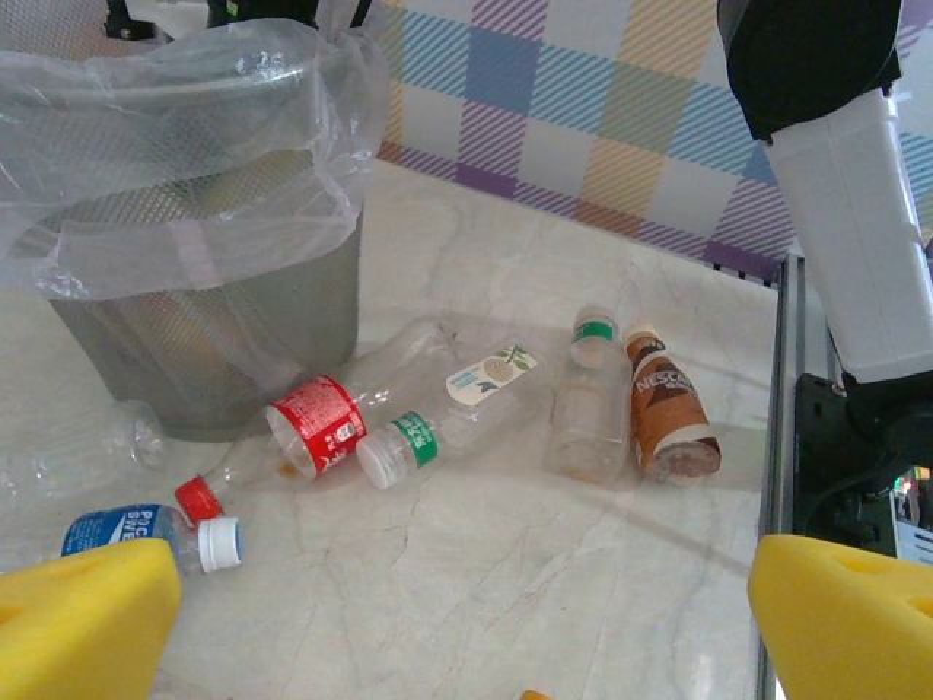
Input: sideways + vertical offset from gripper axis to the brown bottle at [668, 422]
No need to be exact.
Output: Right: 15 cm and down: 16 cm
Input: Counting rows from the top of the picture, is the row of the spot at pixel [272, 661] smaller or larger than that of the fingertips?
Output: Larger
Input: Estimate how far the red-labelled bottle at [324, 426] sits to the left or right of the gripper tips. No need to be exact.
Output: Left: 9 cm
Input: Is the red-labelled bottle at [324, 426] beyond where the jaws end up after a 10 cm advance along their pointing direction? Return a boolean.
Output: True
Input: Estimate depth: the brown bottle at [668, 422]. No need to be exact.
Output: 42 cm
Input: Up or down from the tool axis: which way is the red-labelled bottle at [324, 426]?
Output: Down
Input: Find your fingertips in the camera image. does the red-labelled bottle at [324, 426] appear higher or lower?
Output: Higher
